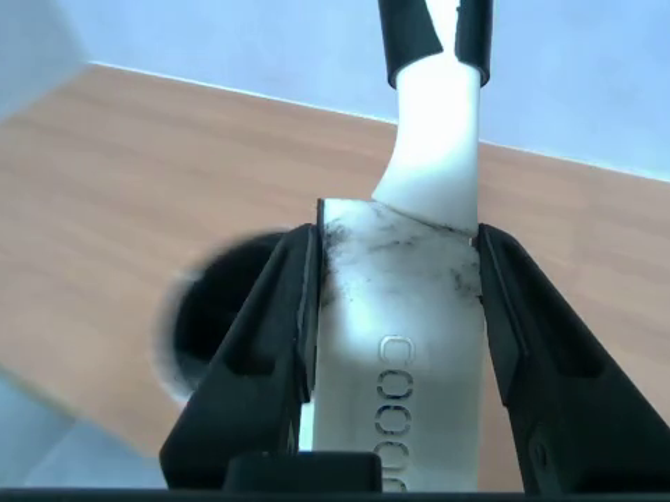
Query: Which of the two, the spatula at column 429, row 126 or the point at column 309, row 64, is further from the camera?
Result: the point at column 309, row 64
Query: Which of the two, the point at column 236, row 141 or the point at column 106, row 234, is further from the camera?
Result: the point at column 236, row 141
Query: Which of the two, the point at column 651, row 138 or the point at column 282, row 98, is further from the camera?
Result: the point at column 282, row 98
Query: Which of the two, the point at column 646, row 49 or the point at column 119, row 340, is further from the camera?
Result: the point at column 119, row 340
